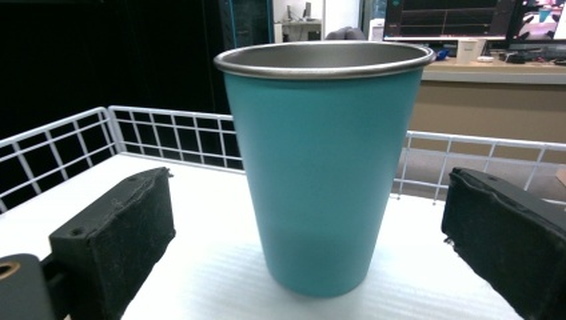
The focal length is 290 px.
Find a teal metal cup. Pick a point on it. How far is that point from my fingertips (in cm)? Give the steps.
Where the fingertips would meet: pixel (305, 176), depth: about 11.2 cm
Teal metal cup: pixel (321, 175), depth: about 10.3 cm
Ahead = object depth - fingertip depth = 10.3 - 11.2 = -0.9 cm
Right of the fingertips: about 0.5 cm
Down from the fingertips: about -0.1 cm
Total distance = sqrt(ahead^2 + right^2 + down^2) = sqrt((-0.9)^2 + 0.5^2 + (-0.1)^2) = 1.0 cm
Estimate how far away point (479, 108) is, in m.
1.277
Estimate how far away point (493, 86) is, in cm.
121.8
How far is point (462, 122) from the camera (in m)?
1.325
